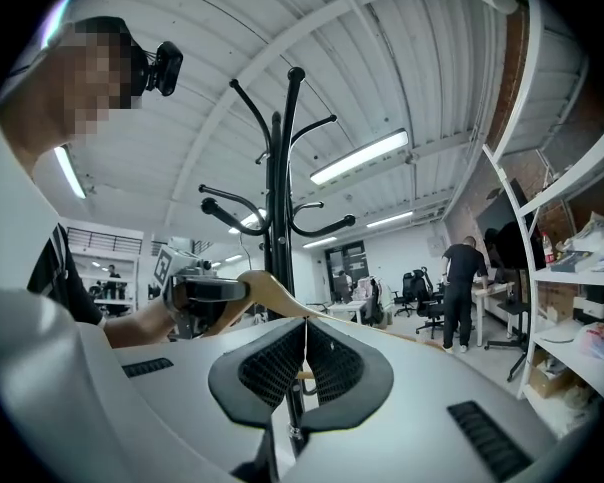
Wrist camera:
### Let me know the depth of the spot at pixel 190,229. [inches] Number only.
133.1

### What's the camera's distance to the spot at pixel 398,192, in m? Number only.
2.943

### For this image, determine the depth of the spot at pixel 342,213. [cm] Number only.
385.7

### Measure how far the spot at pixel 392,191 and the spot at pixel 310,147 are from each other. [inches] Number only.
86.0

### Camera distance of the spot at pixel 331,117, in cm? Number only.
34.0

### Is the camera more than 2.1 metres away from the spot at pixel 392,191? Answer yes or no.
Yes

